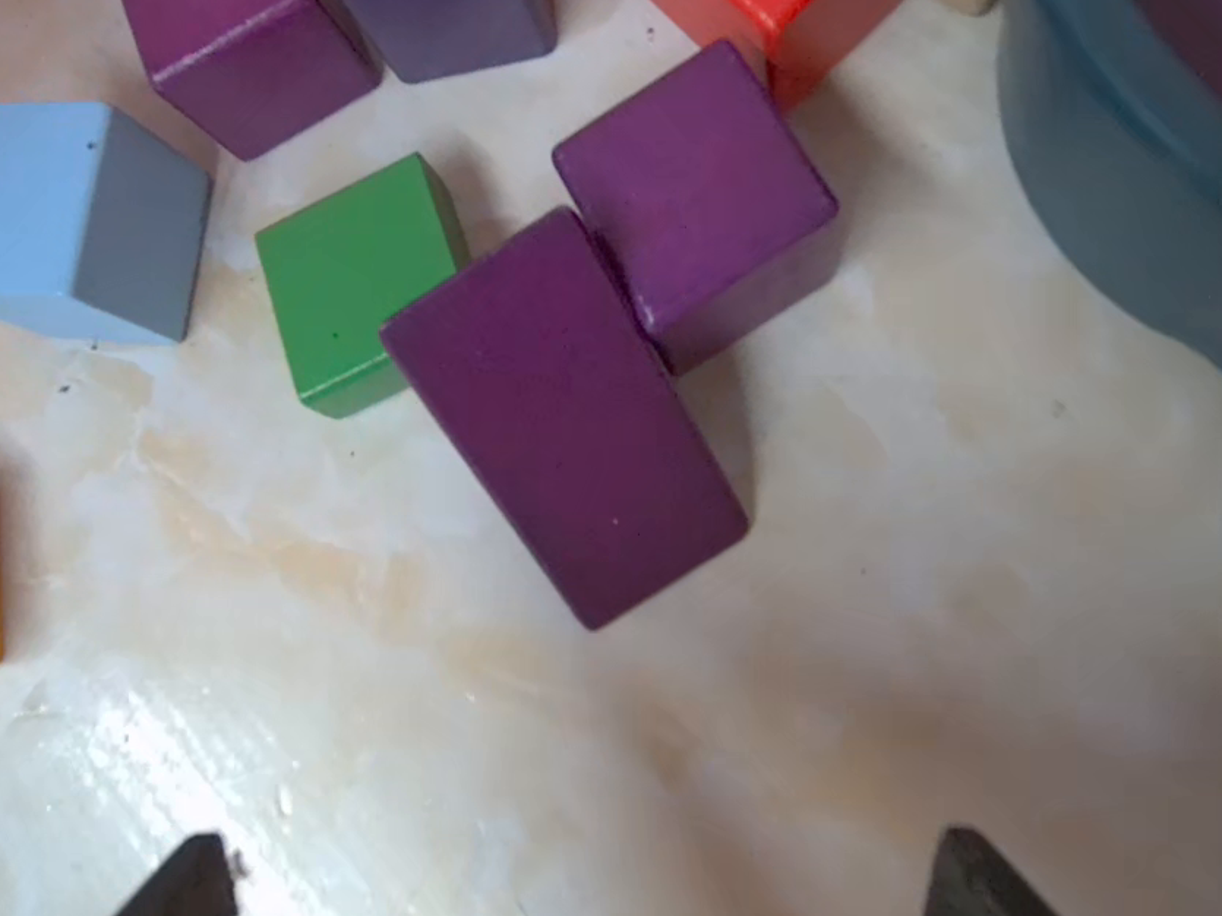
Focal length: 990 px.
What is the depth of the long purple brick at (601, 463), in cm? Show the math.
Physical span ≈ 5.2 cm
Opposite edges: (470, 267), (678, 578)
Span in pixels = √((678 − 470)² + (578 − 267)²) = 374 px
Distance from the camera = focal length × physical span / span in pixels = 990 × 5.2 / 374 = 13.8 cm
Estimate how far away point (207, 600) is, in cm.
16.3
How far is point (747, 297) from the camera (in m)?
0.136
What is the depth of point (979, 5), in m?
0.156
